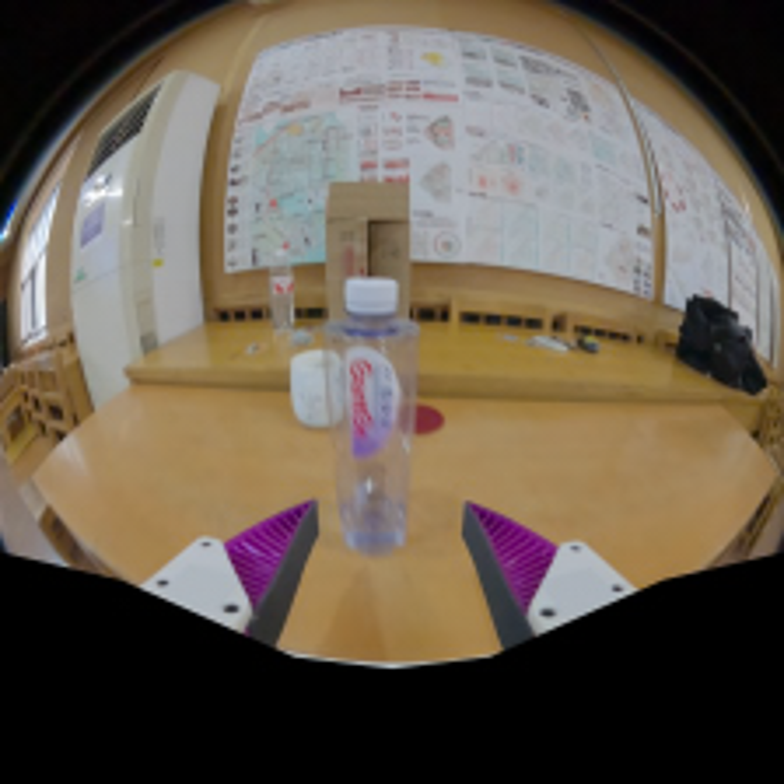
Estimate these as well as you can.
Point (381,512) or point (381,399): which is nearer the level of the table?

point (381,512)

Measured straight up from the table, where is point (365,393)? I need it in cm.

16.5 cm

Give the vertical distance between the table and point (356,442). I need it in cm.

12.8 cm

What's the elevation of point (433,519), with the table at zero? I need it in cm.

0.0 cm

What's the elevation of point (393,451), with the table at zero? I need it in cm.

11.8 cm

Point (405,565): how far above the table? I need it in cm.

0.0 cm

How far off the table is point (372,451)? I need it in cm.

12.1 cm

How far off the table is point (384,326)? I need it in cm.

20.3 cm

